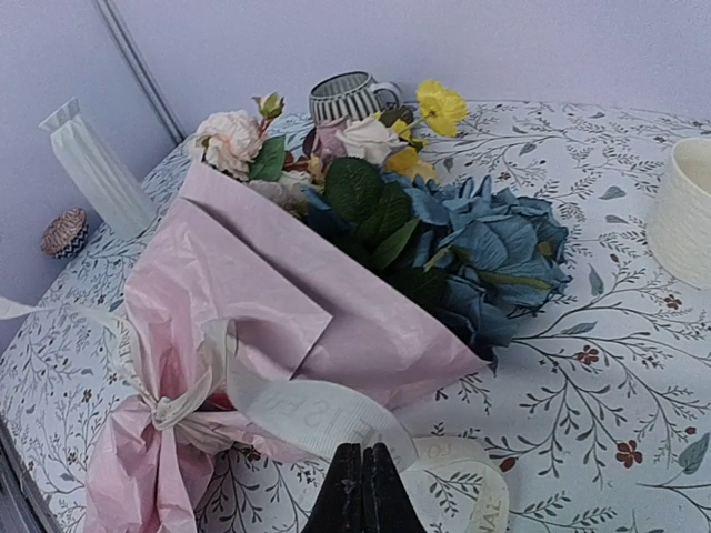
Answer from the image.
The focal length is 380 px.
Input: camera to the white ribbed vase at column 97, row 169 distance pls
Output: about 44.8 cm
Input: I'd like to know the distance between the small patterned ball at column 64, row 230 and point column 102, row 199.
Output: about 21.8 cm
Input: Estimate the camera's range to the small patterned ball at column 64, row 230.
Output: about 58.3 cm
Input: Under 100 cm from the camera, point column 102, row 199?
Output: yes
